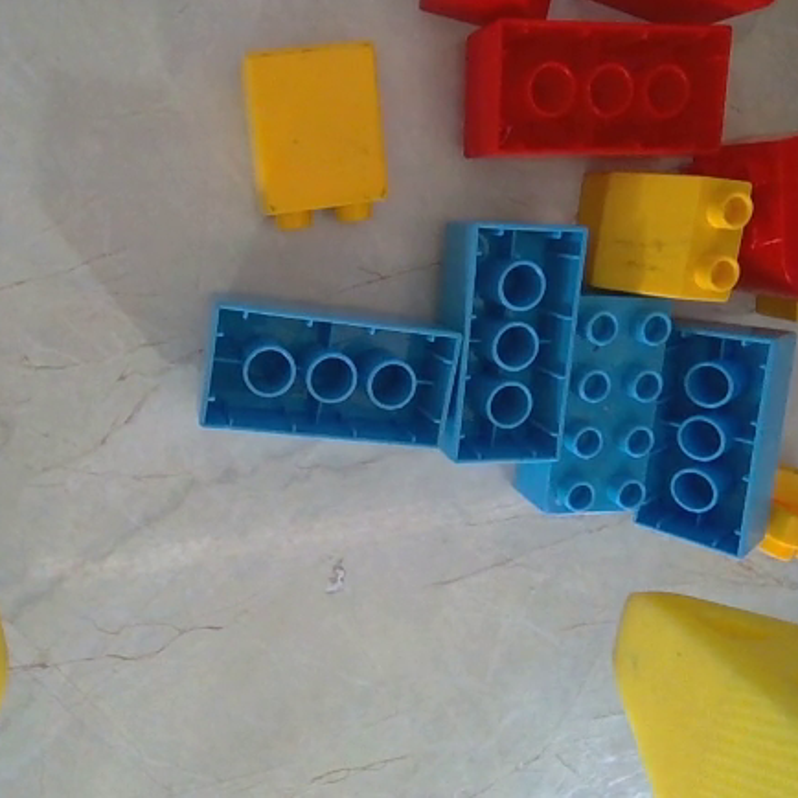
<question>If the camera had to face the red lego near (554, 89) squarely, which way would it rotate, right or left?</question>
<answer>right</answer>
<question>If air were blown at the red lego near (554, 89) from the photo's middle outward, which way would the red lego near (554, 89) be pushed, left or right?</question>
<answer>right</answer>
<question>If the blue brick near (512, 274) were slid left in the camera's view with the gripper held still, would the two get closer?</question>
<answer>yes</answer>
